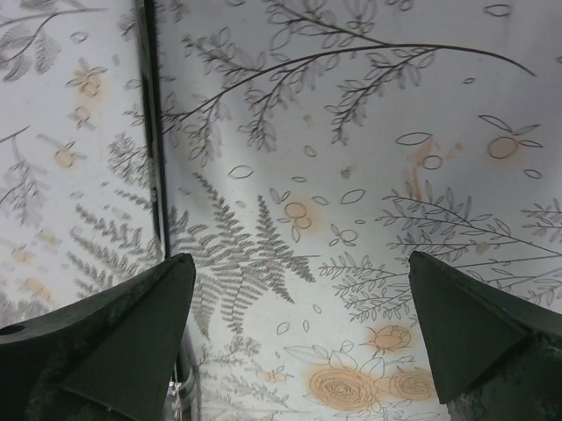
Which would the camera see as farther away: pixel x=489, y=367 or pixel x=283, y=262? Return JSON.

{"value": "pixel x=283, y=262"}

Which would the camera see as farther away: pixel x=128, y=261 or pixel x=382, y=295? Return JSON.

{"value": "pixel x=128, y=261"}

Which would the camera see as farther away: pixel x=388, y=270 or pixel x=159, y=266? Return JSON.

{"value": "pixel x=388, y=270"}

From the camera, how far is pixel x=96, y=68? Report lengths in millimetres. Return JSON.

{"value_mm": 145}

